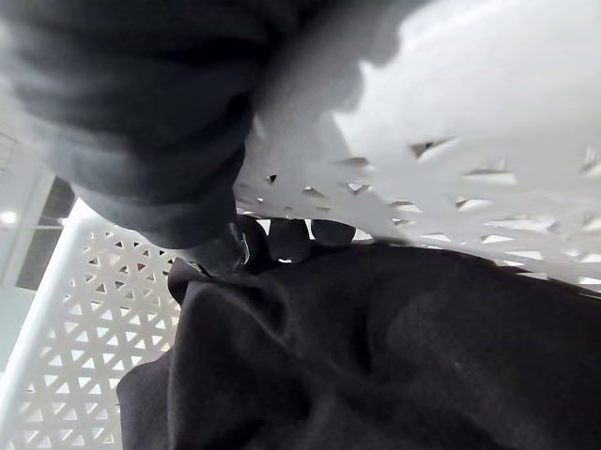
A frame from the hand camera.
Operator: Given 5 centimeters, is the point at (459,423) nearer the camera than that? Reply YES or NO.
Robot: NO
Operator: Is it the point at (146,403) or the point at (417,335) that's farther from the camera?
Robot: point at (146,403)
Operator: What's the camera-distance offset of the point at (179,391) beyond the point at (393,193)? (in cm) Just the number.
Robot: 3.2
